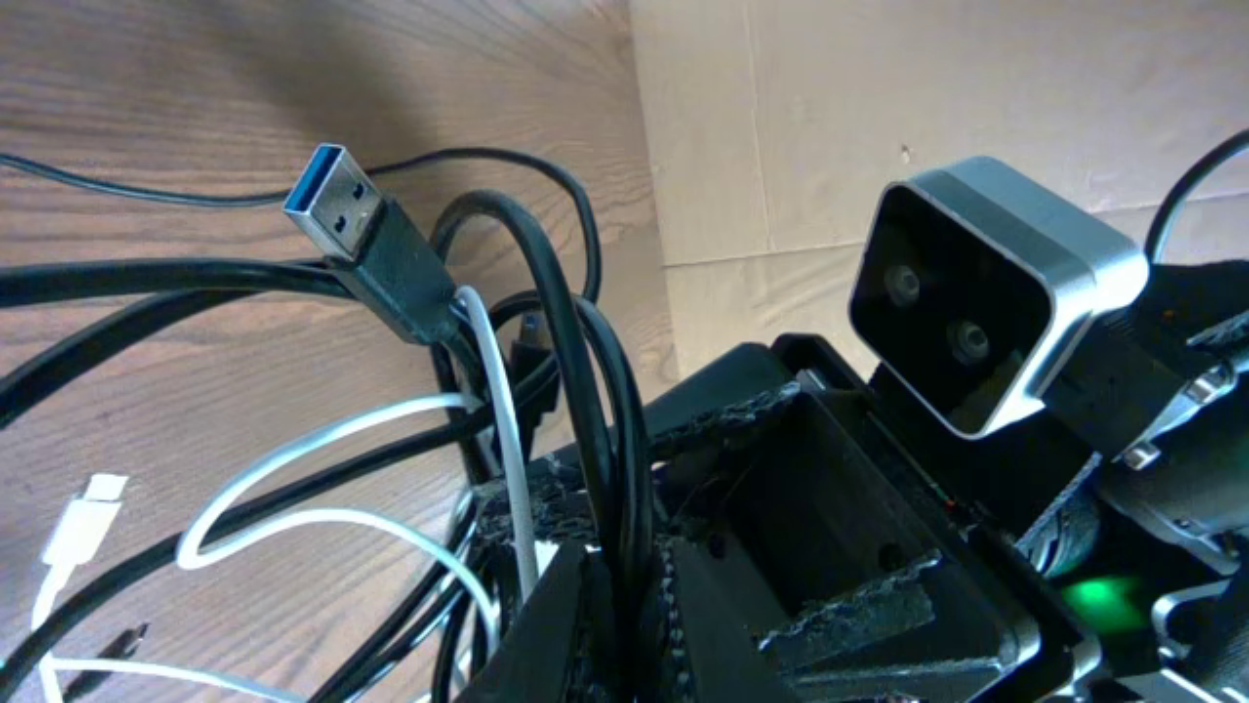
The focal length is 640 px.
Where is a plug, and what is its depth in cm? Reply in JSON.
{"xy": [383, 262], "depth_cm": 11.8}
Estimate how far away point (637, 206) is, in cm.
92.0
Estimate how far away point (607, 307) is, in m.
0.80
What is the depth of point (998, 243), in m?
0.11
